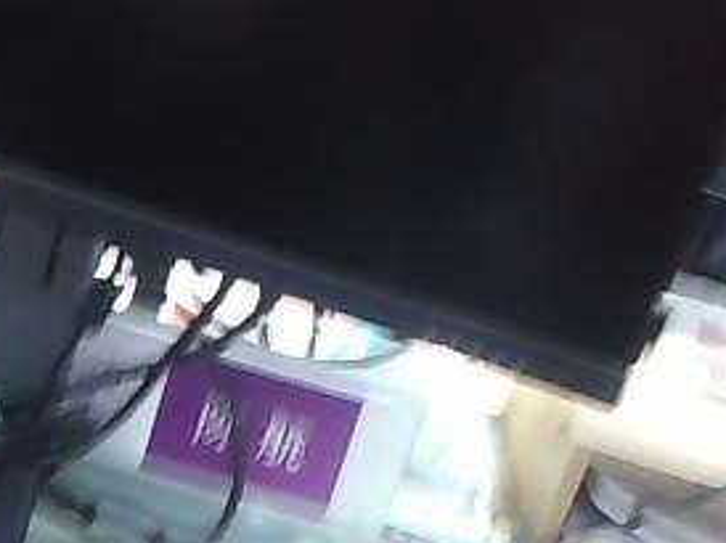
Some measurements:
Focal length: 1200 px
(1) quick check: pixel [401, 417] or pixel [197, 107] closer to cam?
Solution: Pixel [197, 107].
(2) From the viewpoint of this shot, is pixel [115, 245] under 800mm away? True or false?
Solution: True.
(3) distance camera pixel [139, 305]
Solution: 639mm.
